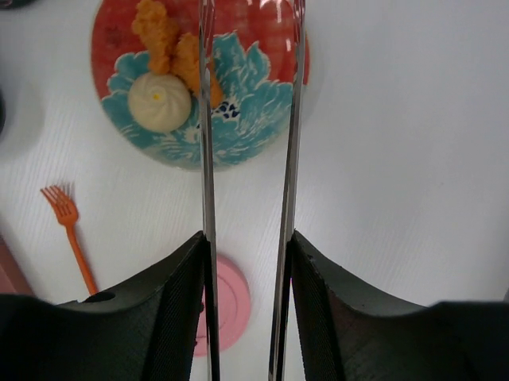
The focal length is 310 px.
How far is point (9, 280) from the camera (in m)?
0.337
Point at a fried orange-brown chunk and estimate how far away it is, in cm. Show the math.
Location: (156, 29)
Opposite edges: (133, 31), (176, 42)
Apparent span = √((176 − 133)² + (42 − 31)²) = 44 px
True span ≈ 4.0 cm
Depth = focal length × true span / apparent span = 310 × 4.0 / 44 = 28.2 cm
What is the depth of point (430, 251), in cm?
37.8
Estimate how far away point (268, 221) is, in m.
0.359
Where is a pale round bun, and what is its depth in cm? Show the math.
Location: (160, 98)
Opposite edges: (128, 99), (191, 106)
Apparent span = √((191 − 128)² + (106 − 99)²) = 63 px
True span ≈ 5.8 cm
Depth = focal length × true span / apparent span = 310 × 5.8 / 63 = 28.5 cm
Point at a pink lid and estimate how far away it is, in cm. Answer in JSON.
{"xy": [234, 299], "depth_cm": 36.0}
